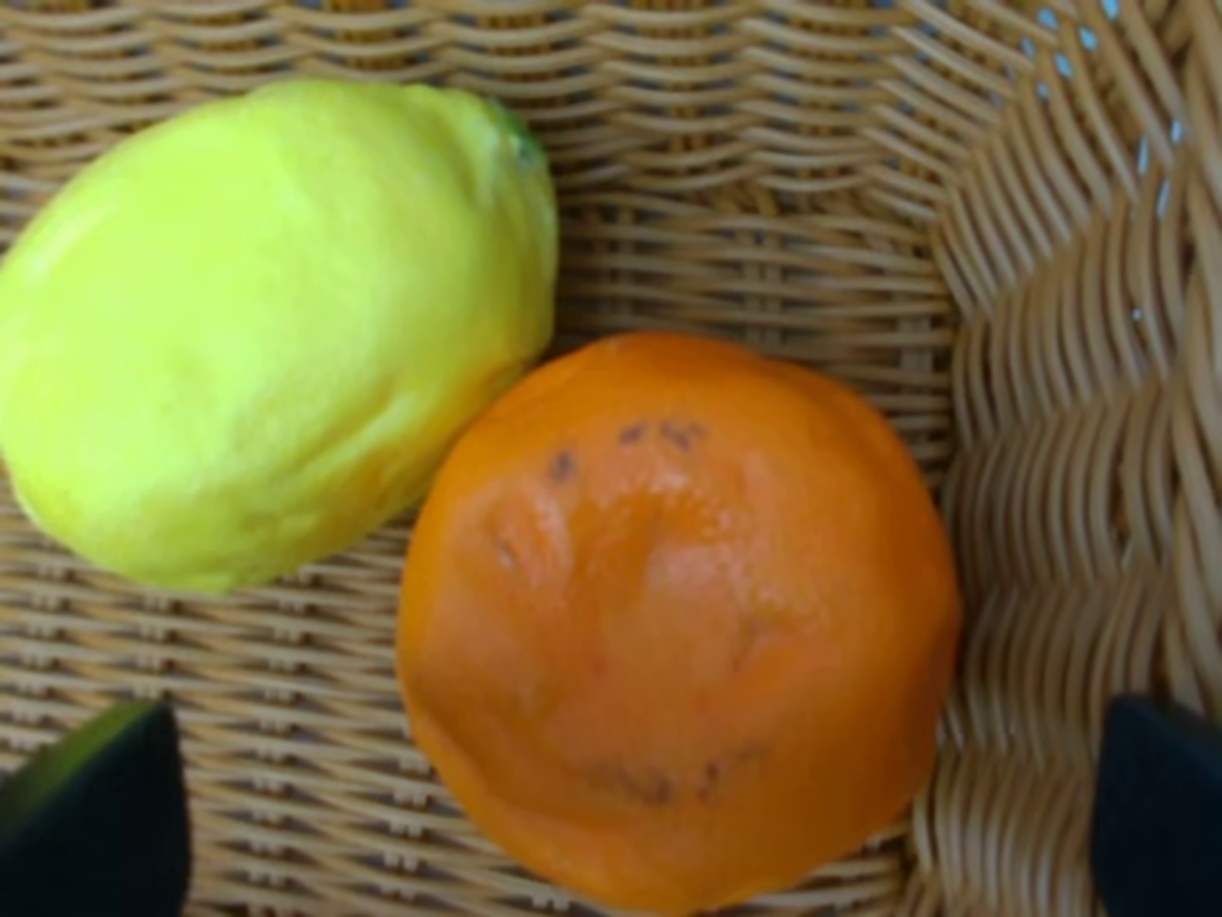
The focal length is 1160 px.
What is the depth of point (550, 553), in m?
0.133
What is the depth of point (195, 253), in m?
0.144
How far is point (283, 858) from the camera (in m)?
0.198
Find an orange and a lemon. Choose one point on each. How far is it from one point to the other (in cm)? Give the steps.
Orange: at (678, 612), depth ≈ 13.0 cm
Lemon: at (249, 325), depth ≈ 14.2 cm
Offset in the image plane ≈ 6.1 cm
Depth offset = 14.2 - 13.0 = 1.2 cm
Straight-line distance = √(offset in the image plane² + depth offset²) = √(6.1² + 1.2²) = 6.2 cm
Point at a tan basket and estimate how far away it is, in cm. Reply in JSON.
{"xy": [1070, 383], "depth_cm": 15.4}
